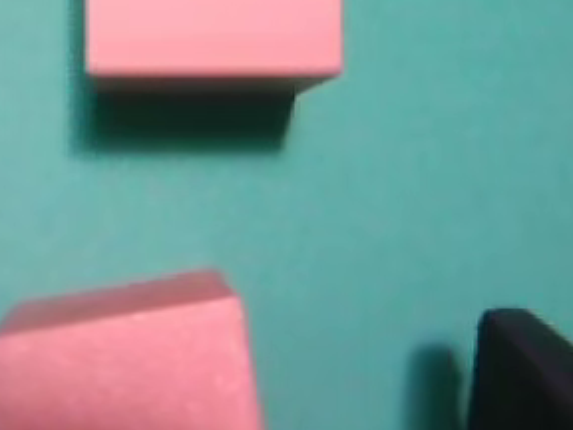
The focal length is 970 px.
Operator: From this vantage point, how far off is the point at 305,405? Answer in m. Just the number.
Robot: 0.149
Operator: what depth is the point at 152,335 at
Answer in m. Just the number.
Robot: 0.110
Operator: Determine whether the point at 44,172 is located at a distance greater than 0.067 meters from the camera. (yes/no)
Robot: yes
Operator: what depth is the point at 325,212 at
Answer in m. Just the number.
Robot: 0.149
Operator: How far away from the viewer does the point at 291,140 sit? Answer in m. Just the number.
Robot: 0.148
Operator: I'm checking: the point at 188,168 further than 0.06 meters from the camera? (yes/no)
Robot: yes
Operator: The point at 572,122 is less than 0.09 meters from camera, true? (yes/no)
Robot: no
